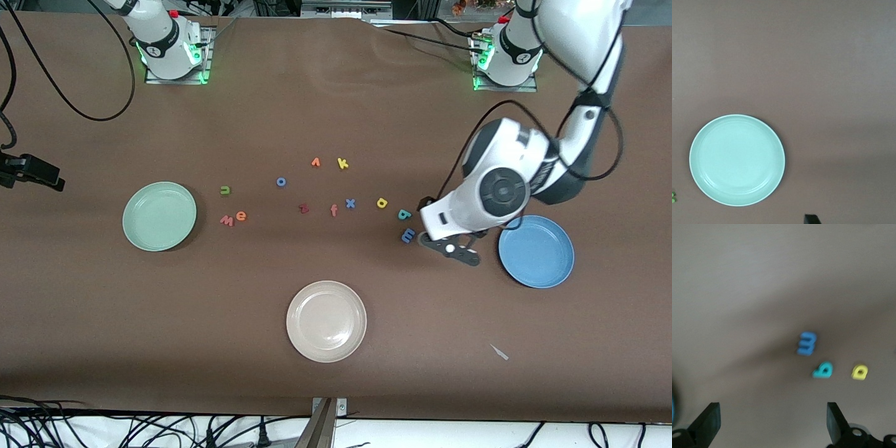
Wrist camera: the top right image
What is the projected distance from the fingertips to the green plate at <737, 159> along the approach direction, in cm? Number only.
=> 38.2
